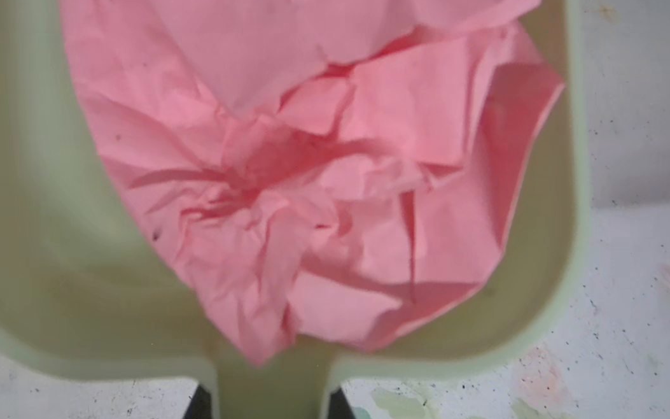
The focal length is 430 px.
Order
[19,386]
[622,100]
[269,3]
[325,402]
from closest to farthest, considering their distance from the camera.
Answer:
[269,3] < [325,402] < [19,386] < [622,100]

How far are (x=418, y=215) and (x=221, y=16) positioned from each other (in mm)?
46

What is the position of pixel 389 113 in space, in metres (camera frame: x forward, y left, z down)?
(0.070, -0.008, -0.015)

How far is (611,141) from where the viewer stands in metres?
0.519

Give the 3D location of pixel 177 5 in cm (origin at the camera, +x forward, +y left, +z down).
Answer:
(6.2, 2.5, -3.0)

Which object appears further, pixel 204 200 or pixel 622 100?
pixel 622 100

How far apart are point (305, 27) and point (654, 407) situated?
0.485 meters

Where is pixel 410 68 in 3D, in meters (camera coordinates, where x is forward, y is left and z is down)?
(0.068, -0.011, -0.021)

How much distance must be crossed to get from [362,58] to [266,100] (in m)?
0.016

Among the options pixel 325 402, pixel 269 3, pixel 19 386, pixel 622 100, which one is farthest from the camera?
pixel 622 100

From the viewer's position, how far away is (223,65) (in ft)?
0.209

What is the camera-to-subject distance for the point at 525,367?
16.54 inches

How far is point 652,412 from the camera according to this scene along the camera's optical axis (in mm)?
426

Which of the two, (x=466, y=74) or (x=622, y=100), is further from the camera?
(x=622, y=100)

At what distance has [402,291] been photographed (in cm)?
7.8

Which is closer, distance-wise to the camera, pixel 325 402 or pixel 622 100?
pixel 325 402

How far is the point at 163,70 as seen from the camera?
0.067m

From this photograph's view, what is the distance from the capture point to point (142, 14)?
0.217 feet

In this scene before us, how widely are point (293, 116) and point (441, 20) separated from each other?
1.03 inches

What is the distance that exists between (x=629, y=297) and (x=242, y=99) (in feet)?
1.617

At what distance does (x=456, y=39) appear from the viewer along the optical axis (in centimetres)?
6.9

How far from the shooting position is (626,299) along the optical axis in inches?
18.01

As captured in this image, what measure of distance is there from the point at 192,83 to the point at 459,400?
393mm
